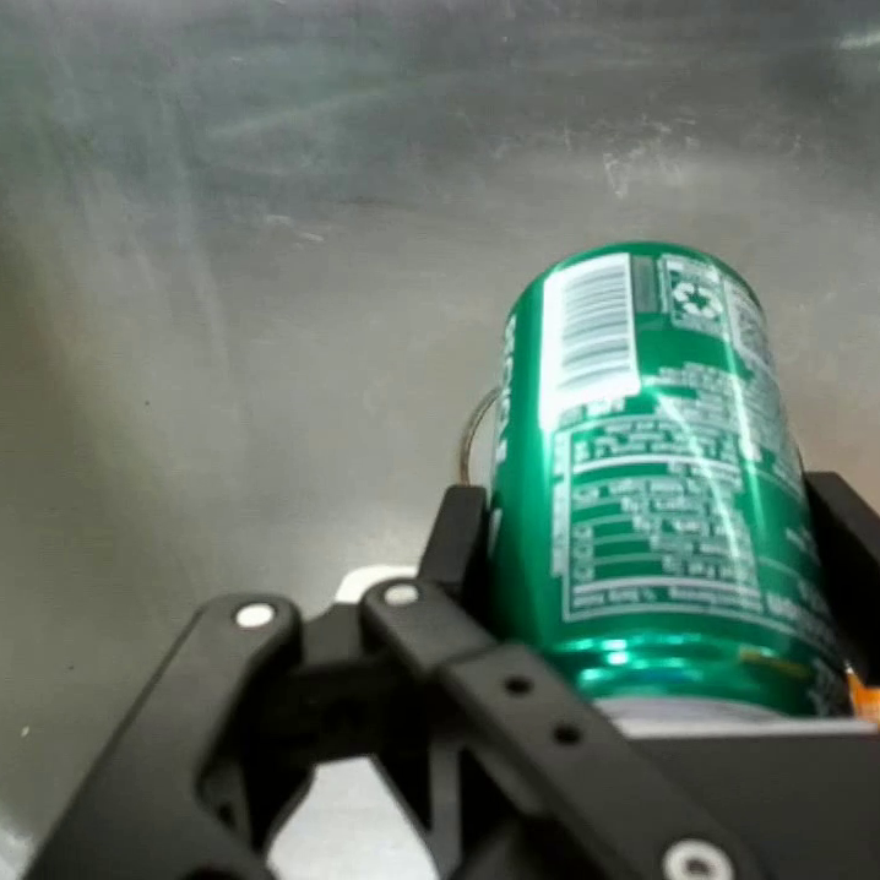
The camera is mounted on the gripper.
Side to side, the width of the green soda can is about 5 cm.
